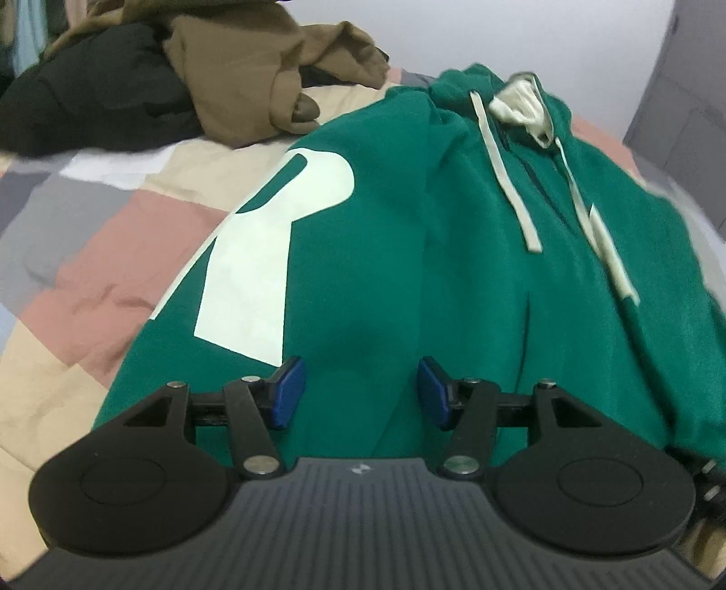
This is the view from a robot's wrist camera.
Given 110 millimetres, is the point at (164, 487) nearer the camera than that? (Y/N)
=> Y
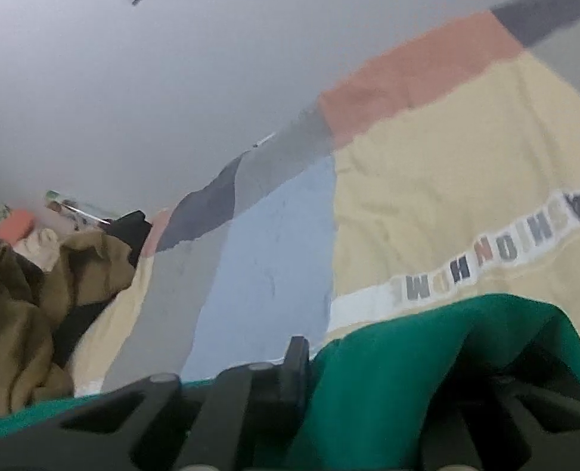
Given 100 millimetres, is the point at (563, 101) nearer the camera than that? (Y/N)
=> N
